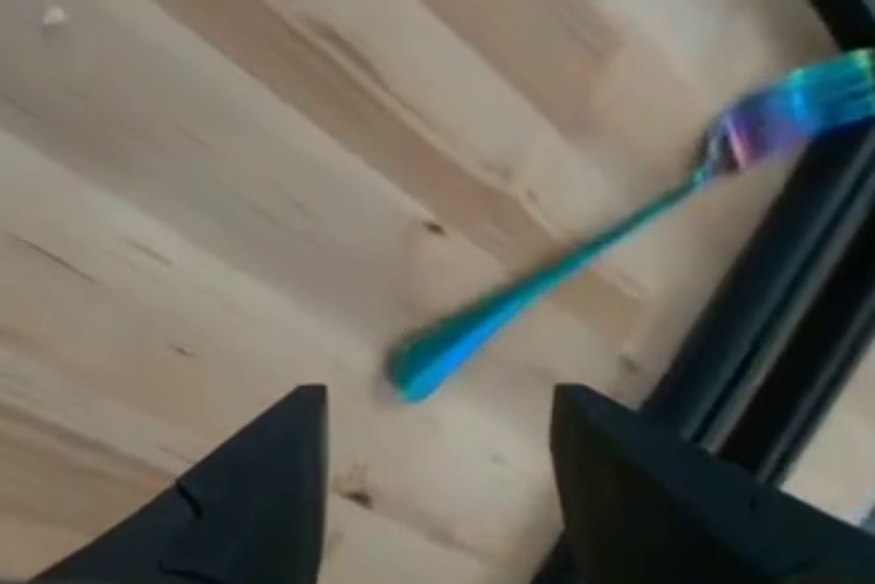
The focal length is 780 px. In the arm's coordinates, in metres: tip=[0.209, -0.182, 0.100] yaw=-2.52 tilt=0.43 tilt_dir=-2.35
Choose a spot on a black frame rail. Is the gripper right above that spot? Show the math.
Black frame rail: pixel (866, 216)
Going straight down, the gripper lands at: (243, 245)
Offset right in the picture ≈ 0.271 m
Offset up in the picture ≈ -0.017 m (measured parallel to the ground, though from here the point appears above the landing spot)
Picture right, in the arm's axes = (cos(yaw), sin(yaw)) = (cos(-2.52), sin(-2.52)) = (-0.813, -0.582)
Picture up, in the arm's axes = (-sin(yaw), cos(yaw)) = (0.582, -0.813)
Move = offset right · picture right + offset up · picture up = 0.271 · (-0.813, -0.582) + (-0.017) · (0.582, -0.813) = (-0.230, -0.144) m
New position = tip + move = (0.209, -0.182) + (-0.230, -0.144) = (-0.021, -0.326) m
Distance to move = √((-0.230)² + (-0.144)²) = 0.271 m
Lined up (within 0.02 m)? 0.271 ≥ 0.02, so no
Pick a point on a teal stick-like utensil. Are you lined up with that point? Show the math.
Teal stick-like utensil: pixel (823, 99)
Going straight down, the gripper lands at: (243, 245)
Offset right in the picture ≈ 0.232 m
Offset up in the picture ≈ 0.032 m
Picture right, in the arm's axes = (cos(yaw), sin(yaw)) = (cos(-2.52), sin(-2.52)) = (-0.813, -0.582)
Picture up, in the arm's axes = (-sin(yaw), cos(yaw)) = (0.582, -0.813)
Move = offset right · picture right + offset up · picture up = 0.232 · (-0.813, -0.582) + 0.032 · (0.582, -0.813) = (-0.170, -0.161) m
New position = tip + move = (0.209, -0.182) + (-0.170, -0.161) = (0.039, -0.343) m
Distance to move = √((-0.170)² + (-0.161)²) = 0.234 m
Lined up (within 0.02 m)? 0.234 ≥ 0.02, so no
